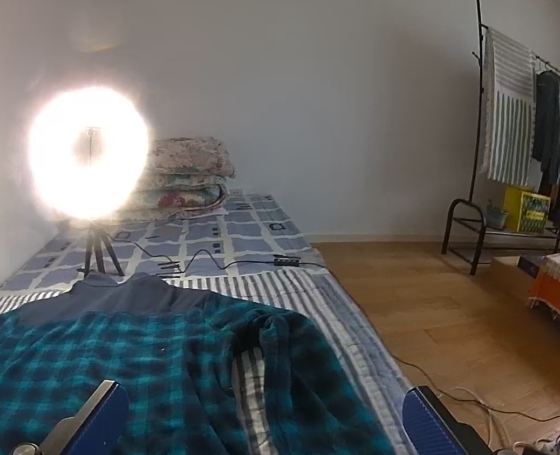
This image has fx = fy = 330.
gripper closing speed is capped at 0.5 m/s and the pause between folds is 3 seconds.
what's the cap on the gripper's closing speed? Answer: the closing speed is capped at 0.5 m/s.
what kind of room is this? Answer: a bedroom with a wooden floor
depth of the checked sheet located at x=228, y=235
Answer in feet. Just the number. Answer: 3.8
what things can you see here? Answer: there's a plaid shirt, a bed with folded bedding, a glowing ring light on a tripod, a power strip with cables, and a clothes rack with things hanging on it.
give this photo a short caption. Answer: plaid shirt laid out on a bed
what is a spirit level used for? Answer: it's used to check whether a surface is level or plumb.
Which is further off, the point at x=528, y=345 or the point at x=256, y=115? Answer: point at x=256, y=115
